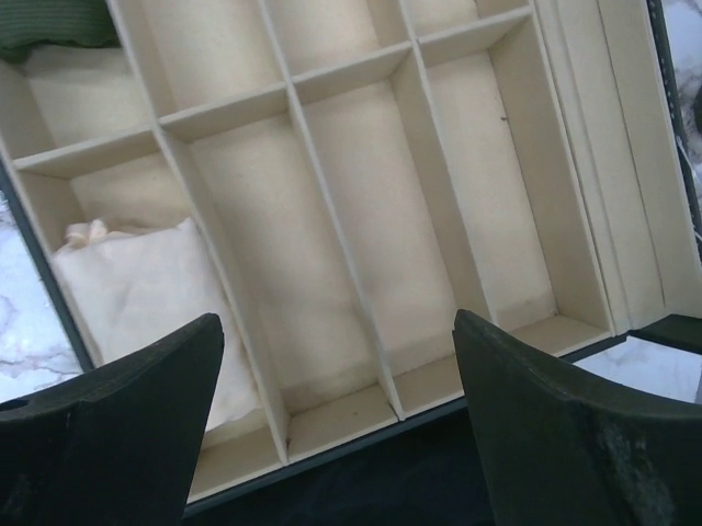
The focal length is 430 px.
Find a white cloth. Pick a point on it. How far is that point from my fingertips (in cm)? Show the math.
Where the fingertips would meet: at (336, 322), depth: about 14.9 cm
White cloth: at (143, 285), depth: about 18.0 cm
Forward = object depth - fingertip depth = 18.0 - 14.9 = 3.1 cm
Right of the fingertips: about -8.2 cm
Down from the fingertips: about -1.1 cm
Distance = sqrt(forward^2 + right^2 + down^2) = sqrt(3.1^2 + (-8.2)^2 + (-1.1)^2) = 8.8 cm
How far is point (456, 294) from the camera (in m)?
0.244
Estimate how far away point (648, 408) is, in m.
0.063
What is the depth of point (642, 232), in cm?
21.0
